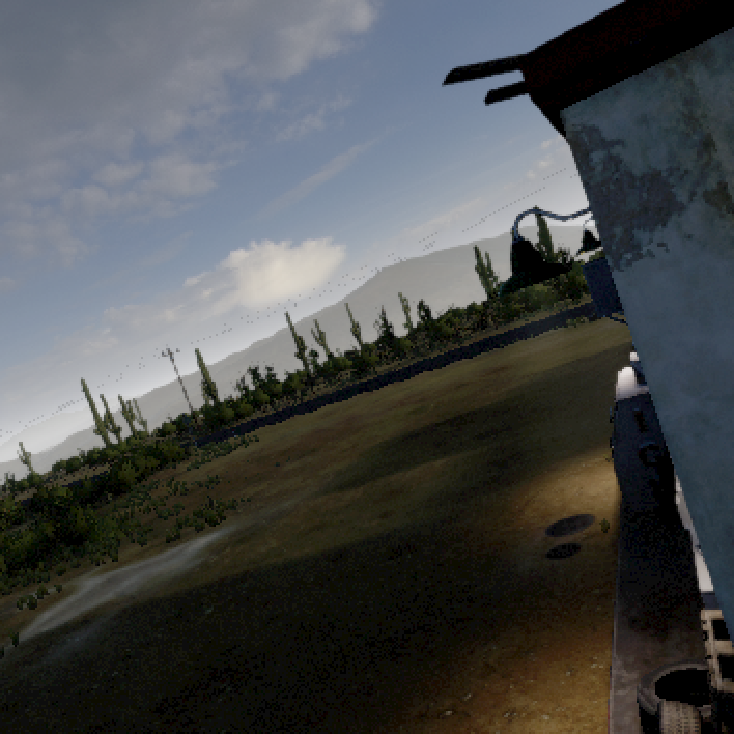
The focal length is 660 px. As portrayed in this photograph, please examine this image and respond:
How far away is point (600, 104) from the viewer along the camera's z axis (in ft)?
9.82

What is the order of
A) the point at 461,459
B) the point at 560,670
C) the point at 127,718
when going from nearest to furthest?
the point at 560,670, the point at 127,718, the point at 461,459

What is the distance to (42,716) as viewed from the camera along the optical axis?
376 inches

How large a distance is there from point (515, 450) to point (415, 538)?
430cm

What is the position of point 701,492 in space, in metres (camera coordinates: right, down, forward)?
(1.50, 0.58, 3.12)

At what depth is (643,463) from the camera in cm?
845

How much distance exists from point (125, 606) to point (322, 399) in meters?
31.6

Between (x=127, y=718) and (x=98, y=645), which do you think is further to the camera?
(x=98, y=645)

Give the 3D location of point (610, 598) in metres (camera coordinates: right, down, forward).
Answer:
(2.50, 2.43, 6.98)

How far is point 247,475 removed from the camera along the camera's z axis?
26.3 meters

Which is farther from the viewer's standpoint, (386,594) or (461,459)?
(461,459)

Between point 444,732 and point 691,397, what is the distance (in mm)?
4091

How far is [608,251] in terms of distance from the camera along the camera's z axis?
3079mm

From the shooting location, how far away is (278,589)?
452 inches

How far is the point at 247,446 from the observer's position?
114 feet

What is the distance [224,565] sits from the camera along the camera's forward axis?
14.6 m

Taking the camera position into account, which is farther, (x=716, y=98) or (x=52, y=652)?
(x=52, y=652)

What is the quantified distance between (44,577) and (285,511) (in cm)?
975

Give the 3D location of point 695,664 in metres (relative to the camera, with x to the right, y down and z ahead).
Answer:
(2.28, 2.11, 4.73)

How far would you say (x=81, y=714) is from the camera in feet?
29.9

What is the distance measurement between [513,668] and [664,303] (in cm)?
455

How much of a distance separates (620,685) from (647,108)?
4.48m

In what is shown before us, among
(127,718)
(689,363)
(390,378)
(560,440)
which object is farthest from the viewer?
(390,378)
